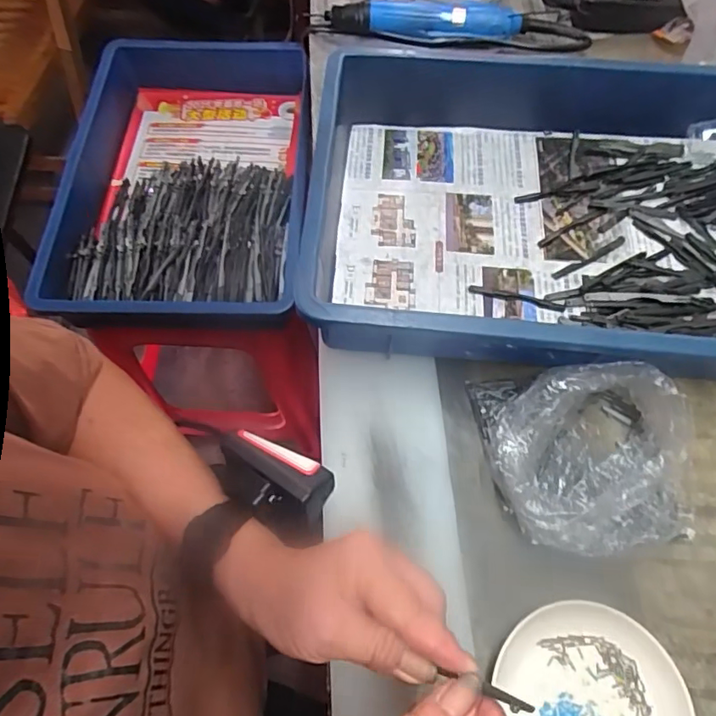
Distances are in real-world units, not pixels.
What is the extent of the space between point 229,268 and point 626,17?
51.6 cm

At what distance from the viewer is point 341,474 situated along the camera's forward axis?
39.0 cm

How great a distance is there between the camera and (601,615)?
1.138 ft

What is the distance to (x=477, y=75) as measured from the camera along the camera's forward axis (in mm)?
485

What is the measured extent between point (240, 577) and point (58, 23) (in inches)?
48.23

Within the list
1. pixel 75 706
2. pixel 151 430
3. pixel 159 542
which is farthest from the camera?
pixel 151 430

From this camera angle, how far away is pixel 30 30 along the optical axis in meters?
1.14

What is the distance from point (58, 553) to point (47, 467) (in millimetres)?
40

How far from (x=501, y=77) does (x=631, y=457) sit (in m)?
0.35

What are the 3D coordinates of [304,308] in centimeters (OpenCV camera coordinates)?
(-3.5, -3.3, 35.4)

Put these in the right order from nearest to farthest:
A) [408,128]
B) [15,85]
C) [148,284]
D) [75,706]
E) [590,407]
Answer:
[75,706] → [590,407] → [408,128] → [148,284] → [15,85]

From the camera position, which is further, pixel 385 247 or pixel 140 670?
pixel 385 247

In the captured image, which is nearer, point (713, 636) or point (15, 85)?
point (713, 636)

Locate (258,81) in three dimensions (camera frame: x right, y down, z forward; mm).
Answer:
(-146, -405, 773)

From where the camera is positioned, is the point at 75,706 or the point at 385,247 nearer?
the point at 75,706

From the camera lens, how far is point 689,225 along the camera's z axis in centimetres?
47.6

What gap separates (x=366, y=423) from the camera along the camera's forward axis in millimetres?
401

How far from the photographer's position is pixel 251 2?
1.36 m

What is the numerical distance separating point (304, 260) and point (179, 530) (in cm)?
19.6

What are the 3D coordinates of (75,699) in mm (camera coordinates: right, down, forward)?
(-121, 146, 226)

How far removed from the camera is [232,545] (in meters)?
0.29

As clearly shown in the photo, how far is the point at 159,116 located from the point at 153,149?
67mm

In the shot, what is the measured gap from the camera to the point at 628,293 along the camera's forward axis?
1.431 feet
